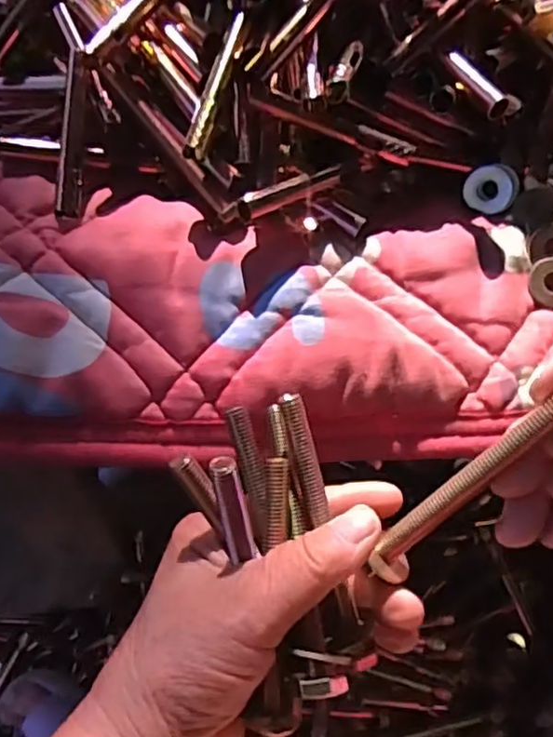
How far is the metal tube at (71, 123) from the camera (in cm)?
31.7
